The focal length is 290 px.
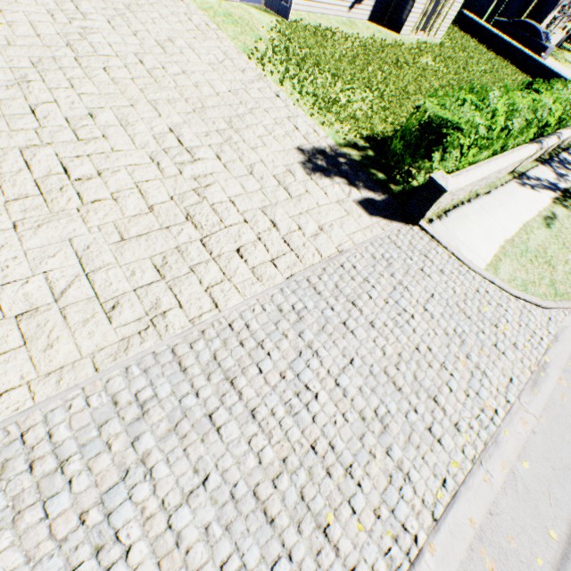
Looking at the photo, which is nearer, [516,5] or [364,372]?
[364,372]

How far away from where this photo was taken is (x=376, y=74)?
983 centimetres

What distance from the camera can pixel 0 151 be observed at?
4008mm

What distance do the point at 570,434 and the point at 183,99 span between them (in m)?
8.90

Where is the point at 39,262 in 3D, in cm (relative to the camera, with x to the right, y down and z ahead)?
(-289, -27, 336)

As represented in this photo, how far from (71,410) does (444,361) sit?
462cm

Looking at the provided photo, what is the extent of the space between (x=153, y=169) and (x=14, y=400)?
11.7 ft

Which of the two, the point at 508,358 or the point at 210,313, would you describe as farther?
the point at 508,358

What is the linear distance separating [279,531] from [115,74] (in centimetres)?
792

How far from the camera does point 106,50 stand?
6066 mm

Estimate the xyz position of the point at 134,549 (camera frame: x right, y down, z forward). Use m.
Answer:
(-1.23, 2.14, 2.31)

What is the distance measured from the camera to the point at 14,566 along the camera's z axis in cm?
211

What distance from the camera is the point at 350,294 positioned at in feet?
14.4

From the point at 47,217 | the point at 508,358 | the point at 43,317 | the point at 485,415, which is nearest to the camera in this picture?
the point at 43,317

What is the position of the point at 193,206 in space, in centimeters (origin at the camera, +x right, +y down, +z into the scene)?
(-145, -124, 447)

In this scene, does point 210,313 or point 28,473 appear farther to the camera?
point 210,313

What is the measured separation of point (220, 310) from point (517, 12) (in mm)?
34600

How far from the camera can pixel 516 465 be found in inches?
145

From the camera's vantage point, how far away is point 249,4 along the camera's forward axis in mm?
10086

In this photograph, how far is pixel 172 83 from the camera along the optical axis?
612 centimetres

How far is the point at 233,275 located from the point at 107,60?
5.69 metres

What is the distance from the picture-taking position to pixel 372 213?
570cm

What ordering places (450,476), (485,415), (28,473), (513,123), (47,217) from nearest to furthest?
1. (28,473)
2. (450,476)
3. (47,217)
4. (485,415)
5. (513,123)
